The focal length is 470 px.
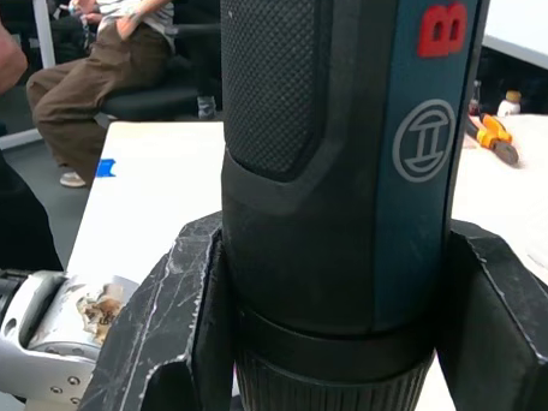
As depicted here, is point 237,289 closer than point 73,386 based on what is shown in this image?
Yes

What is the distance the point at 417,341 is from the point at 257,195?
0.037m

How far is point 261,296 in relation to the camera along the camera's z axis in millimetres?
73

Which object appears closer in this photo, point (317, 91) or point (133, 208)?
point (317, 91)

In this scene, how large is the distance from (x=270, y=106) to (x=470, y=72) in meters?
0.027

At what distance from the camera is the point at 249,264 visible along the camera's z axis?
7.2 centimetres

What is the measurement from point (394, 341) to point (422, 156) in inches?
1.20

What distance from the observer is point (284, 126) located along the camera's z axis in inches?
2.36

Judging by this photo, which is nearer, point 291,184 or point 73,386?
point 291,184

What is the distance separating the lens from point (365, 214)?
6.1cm

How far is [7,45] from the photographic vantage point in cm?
53.2

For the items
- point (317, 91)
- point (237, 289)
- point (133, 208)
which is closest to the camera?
point (317, 91)

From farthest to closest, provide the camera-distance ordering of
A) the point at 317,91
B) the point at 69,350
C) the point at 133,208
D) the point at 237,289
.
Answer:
the point at 133,208 > the point at 69,350 > the point at 237,289 > the point at 317,91

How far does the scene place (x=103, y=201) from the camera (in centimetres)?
45.9

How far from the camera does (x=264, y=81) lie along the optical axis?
6.0 centimetres

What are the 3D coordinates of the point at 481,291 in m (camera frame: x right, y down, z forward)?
(0.029, 0.012, 0.067)

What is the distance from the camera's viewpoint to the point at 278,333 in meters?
0.074

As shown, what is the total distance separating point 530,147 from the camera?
0.617 metres

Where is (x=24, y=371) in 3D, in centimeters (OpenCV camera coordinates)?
(-11.1, 7.4, 22.1)

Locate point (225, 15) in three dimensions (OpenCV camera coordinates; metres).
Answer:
(-0.007, -0.026, 0.063)

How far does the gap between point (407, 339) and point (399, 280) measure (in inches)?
0.51

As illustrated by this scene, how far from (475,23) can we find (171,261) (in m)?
0.054
